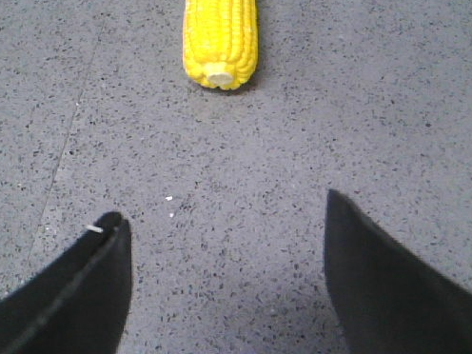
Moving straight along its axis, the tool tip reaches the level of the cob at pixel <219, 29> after 20.4cm.
